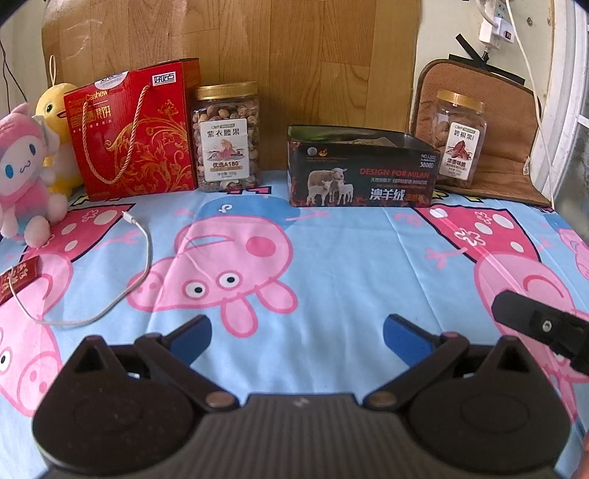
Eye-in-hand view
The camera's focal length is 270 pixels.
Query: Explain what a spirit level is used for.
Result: A spirit level is used to check whether a surface is perfectly horizontal or vertical.
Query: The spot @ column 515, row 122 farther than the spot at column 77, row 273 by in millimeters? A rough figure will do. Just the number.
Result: 195
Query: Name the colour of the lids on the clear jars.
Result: The lids are gold.
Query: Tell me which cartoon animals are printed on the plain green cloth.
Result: The cloth is blue, not plain green; it has pink cartoon pigs.
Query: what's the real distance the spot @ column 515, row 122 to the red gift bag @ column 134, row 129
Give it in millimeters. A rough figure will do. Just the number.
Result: 708
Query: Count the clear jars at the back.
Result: There are two clear jars.
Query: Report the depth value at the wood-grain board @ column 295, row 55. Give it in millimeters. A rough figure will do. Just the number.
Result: 360
